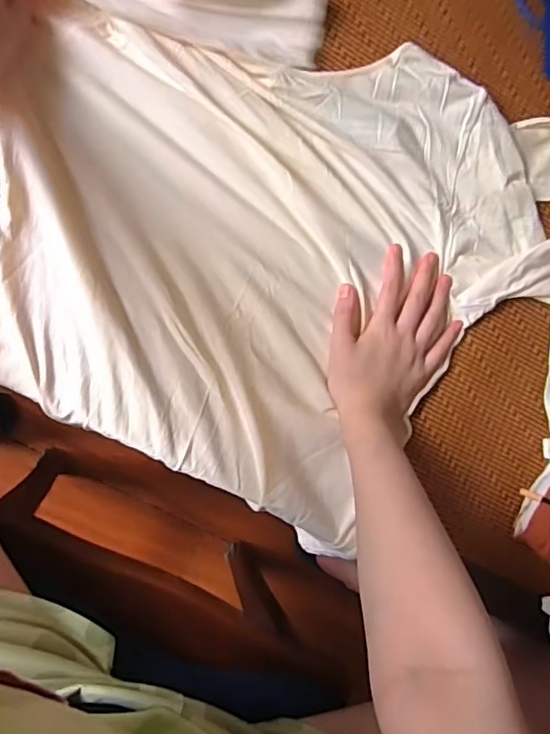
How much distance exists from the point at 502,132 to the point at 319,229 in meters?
0.204

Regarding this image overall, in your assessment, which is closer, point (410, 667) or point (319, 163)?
point (410, 667)

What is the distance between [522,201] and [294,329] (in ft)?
0.852

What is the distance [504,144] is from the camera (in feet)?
1.840

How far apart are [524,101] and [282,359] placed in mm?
354

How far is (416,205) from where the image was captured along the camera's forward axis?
0.551 meters

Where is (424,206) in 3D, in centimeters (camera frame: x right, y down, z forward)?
(14.1, -15.2, 55.2)

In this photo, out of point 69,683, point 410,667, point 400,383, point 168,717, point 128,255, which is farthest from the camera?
point 400,383

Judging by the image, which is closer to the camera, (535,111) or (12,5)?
(12,5)

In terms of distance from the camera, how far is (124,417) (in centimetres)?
48.4

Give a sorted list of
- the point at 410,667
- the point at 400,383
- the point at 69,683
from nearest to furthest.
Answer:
the point at 410,667 < the point at 69,683 < the point at 400,383

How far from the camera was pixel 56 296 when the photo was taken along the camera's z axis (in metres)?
0.474

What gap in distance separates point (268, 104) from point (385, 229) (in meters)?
0.157

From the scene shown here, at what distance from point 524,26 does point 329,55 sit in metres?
0.202

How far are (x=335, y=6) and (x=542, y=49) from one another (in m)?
0.213

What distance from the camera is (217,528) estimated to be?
38.29 inches

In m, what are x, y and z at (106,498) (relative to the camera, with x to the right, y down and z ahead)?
(-0.279, 0.216, 0.923)

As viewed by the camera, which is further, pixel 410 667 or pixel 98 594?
pixel 98 594

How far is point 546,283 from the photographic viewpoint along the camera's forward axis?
57.9 centimetres

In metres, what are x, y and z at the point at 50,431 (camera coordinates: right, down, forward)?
(-0.358, 0.102, 0.883)

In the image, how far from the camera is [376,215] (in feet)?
1.794

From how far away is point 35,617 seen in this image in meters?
0.428

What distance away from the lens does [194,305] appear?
50.0 centimetres
